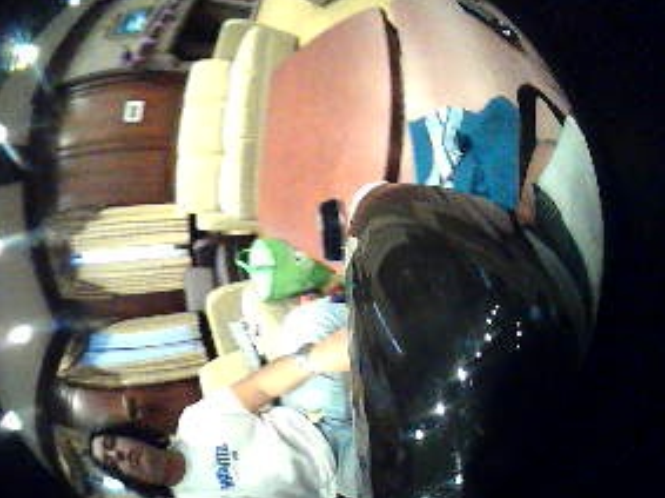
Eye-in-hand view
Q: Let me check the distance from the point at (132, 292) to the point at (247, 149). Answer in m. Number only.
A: 3.084
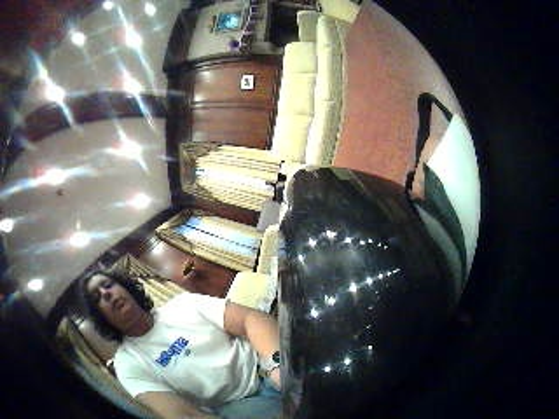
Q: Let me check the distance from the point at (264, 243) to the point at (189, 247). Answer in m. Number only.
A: 2.698
